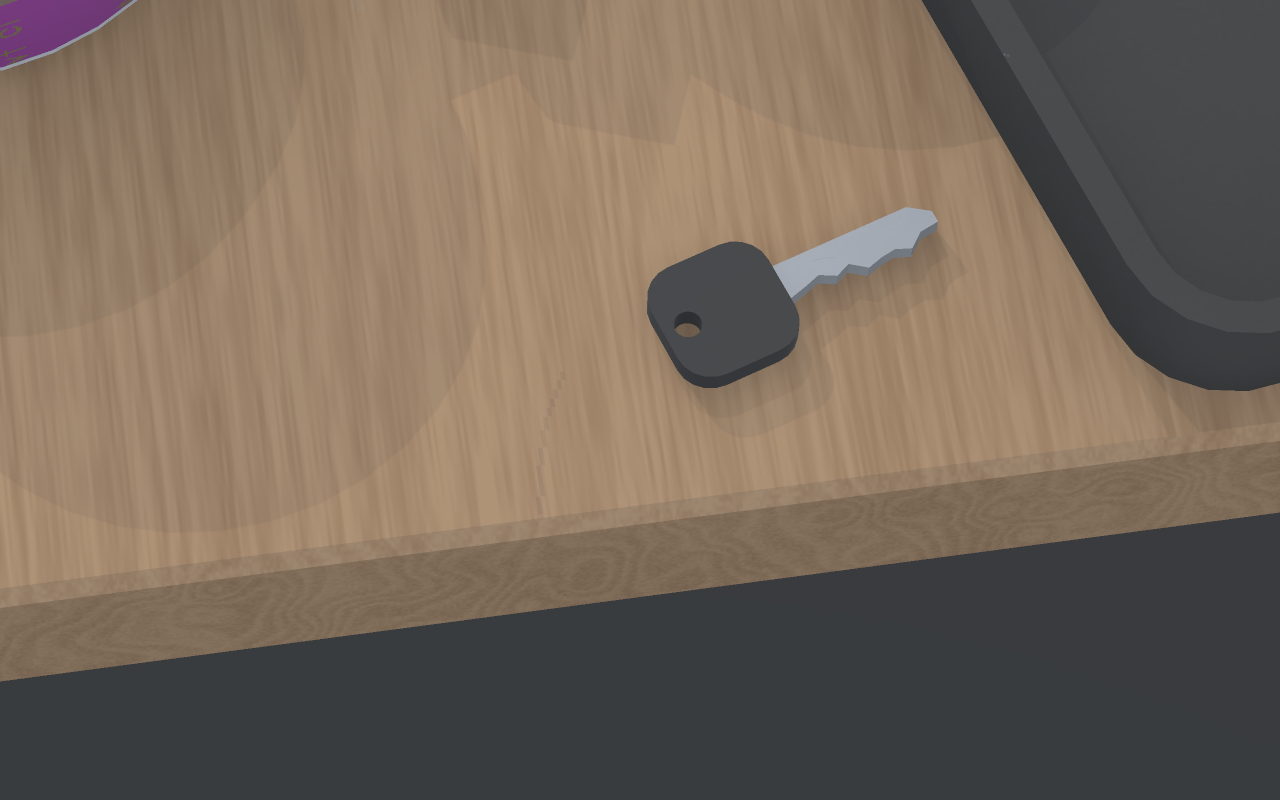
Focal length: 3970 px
camera-to-point at 1105,650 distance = 138.7 centimetres
distance camera to the point at 427,799 = 135.9 centimetres
the key at 762,296 z-depth = 55.6 centimetres
farther one between the point at 1122,148 and the point at 596,725 = the point at 596,725
measured depth of the point at 1015,71 = 55.6 centimetres
the point at 1144,159 depth (from camera) = 56.7 centimetres
depth to the point at 897,397 = 55.4 centimetres
